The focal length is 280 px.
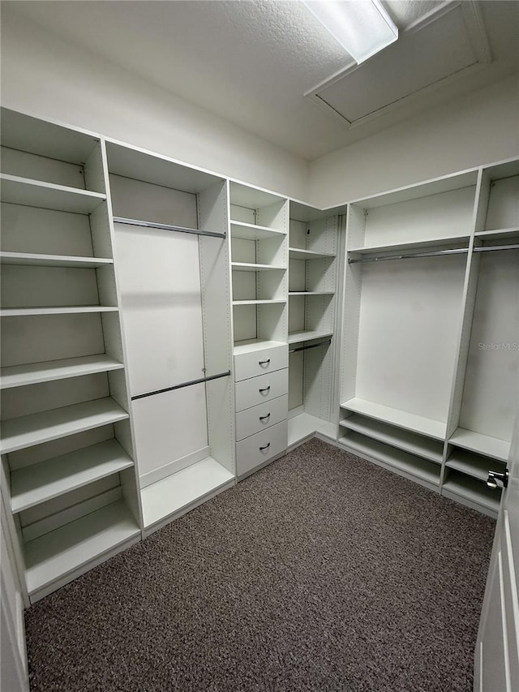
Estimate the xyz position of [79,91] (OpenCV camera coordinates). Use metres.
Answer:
(-1.01, -1.43, 1.57)

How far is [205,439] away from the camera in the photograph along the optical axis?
2.51 m

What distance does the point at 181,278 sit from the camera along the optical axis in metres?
2.17

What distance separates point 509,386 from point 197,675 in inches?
96.8

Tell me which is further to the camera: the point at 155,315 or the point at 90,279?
the point at 155,315

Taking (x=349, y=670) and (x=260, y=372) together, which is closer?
(x=349, y=670)

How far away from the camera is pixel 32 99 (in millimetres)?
1452

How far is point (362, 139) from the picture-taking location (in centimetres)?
251

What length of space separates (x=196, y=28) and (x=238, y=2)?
25 cm

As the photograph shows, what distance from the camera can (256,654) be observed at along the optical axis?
1.24 metres

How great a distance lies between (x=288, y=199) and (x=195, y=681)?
112 inches

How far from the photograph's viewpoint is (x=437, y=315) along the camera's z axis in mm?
2289

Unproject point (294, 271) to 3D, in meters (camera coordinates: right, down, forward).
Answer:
(0.38, -0.80, 2.99)

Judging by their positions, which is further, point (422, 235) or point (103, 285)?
point (422, 235)

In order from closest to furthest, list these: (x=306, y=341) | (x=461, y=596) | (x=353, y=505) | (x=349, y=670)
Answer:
(x=349, y=670) → (x=461, y=596) → (x=353, y=505) → (x=306, y=341)

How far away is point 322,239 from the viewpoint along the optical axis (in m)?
2.94

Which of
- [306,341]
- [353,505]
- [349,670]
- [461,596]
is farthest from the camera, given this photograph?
[306,341]

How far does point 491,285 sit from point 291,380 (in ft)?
6.40

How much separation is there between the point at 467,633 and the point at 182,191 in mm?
3047

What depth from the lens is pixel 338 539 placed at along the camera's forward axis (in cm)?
179

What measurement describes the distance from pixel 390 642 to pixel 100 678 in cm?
126

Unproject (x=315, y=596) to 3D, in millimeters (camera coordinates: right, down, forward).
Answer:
(294, 1306, 1463)

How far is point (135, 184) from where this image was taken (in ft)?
6.18
